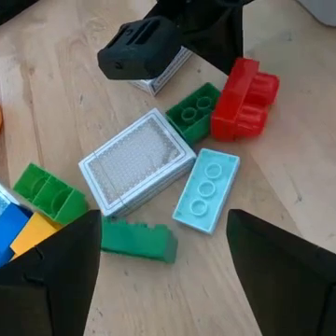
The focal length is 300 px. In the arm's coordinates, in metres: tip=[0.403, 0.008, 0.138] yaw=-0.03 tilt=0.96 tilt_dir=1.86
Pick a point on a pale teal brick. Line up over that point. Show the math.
Pale teal brick: at (205, 190)
Going straight down, the gripper lands at: (225, 280)
Error right in the picture: about -0.003 m
Error up in the picture: about 0.067 m
Picture right, in the arm's axes = (cos(yaw), sin(yaw)) = (cos(-0.03), sin(-0.03)) = (1.000, -0.030)
Picture up, in the arm's axes = (-sin(yaw), cos(yaw)) = (0.030, 1.000)
Move = error right * picture right + error up * picture up = -0.003 * (1.000, -0.030) + 0.067 * (0.030, 1.000) = (-0.001, 0.067) m
New position = tip + move = (0.403, 0.008) + (-0.001, 0.067) = (0.402, 0.075) m
Distance to move = sqrt((-0.001)^2 + 0.067^2) = 0.067 m
Lined up to begin with (within 0.02 m)? 0.067 >= 0.02, so no
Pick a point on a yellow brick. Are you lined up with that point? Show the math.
Yellow brick: at (36, 232)
Going straight down, the gripper lands at: (225, 280)
Error right in the picture: about -0.143 m
Error up in the picture: about 0.044 m
Picture right, in the arm's axes = (cos(yaw), sin(yaw)) = (cos(-0.03), sin(-0.03)) = (1.000, -0.030)
Picture up, in the arm's axes = (-sin(yaw), cos(yaw)) = (0.030, 1.000)
Move = error right * picture right + error up * picture up = -0.143 * (1.000, -0.030) + 0.044 * (0.030, 1.000) = (-0.142, 0.048) m
New position = tip + move = (0.403, 0.008) + (-0.142, 0.048) = (0.261, 0.056) m
Distance to move = sqrt((-0.142)^2 + 0.048^2) = 0.150 m
Lined up (within 0.02 m)? 0.150 >= 0.02, so no
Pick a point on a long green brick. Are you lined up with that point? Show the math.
Long green brick: at (138, 240)
Going straight down, the gripper lands at: (225, 280)
Error right in the picture: about -0.053 m
Error up in the picture: about 0.027 m
Picture right, in the arm's axes = (cos(yaw), sin(yaw)) = (cos(-0.03), sin(-0.03)) = (1.000, -0.030)
Picture up, in the arm's axes = (-sin(yaw), cos(yaw)) = (0.030, 1.000)
Move = error right * picture right + error up * picture up = -0.053 * (1.000, -0.030) + 0.027 * (0.030, 1.000) = (-0.052, 0.029) m
New position = tip + move = (0.403, 0.008) + (-0.052, 0.029) = (0.351, 0.037) m
Distance to move = sqrt((-0.052)^2 + 0.029^2) = 0.060 m
Lined up (within 0.02 m)? 0.060 >= 0.02, so no
